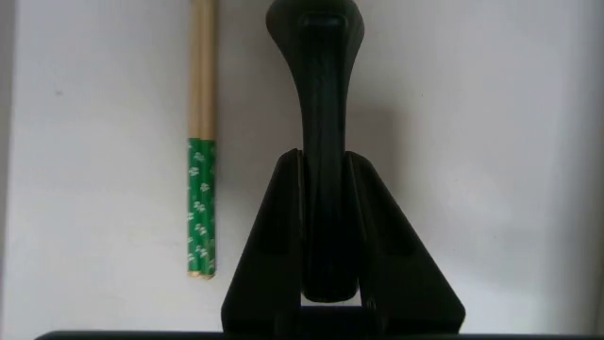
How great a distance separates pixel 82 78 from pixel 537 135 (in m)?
0.25

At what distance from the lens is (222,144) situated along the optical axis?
6.61 inches

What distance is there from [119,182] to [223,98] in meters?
0.08

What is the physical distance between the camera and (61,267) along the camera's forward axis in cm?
17.4

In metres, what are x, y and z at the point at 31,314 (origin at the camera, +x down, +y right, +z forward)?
(0.084, -0.156, 0.175)

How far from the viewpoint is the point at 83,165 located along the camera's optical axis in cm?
17.1

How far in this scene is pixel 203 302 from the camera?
0.566ft

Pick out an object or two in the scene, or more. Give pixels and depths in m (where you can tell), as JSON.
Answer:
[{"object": "black spoon", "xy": [316, 57]}, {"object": "chopsticks", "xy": [201, 142], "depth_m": 0.162}]

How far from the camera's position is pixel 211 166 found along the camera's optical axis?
0.16 m

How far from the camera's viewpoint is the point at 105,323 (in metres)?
0.18

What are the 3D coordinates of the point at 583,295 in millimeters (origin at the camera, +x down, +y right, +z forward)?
(67, 152, 162)

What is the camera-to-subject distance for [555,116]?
16.3 centimetres

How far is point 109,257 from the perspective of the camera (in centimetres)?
17.4

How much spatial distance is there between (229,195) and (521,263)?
0.535ft

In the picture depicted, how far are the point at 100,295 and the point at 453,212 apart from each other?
0.20 metres
